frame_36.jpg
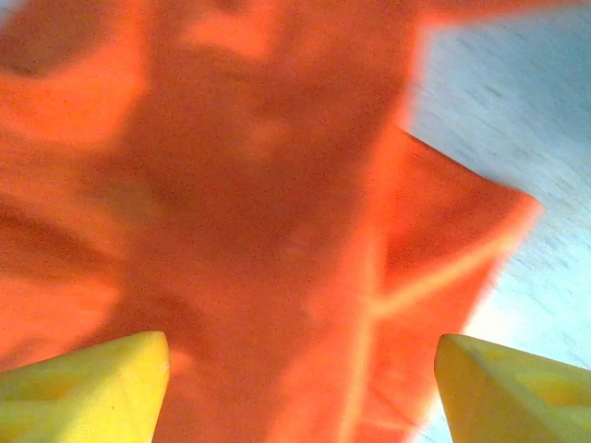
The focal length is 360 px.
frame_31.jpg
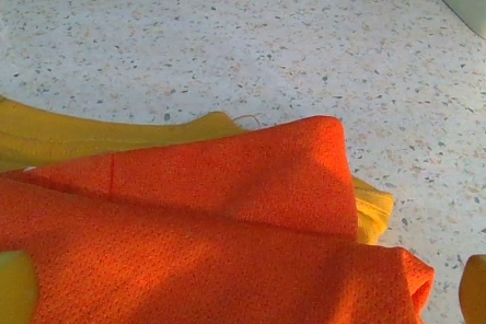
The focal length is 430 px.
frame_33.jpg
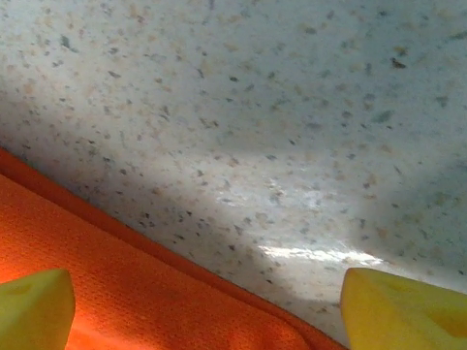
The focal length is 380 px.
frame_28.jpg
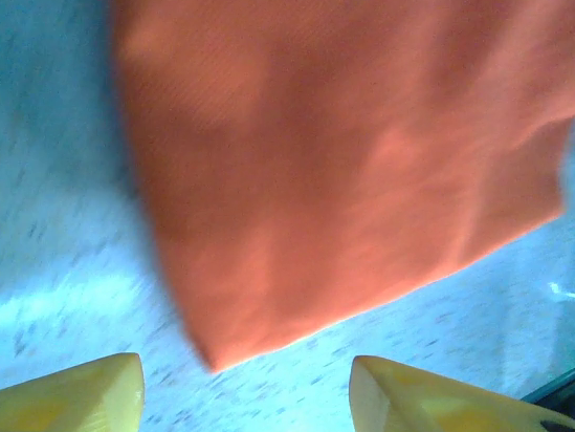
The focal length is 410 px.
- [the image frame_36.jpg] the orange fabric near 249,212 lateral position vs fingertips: Left 2.4 centimetres.
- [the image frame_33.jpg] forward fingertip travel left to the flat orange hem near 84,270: 1.5 centimetres.
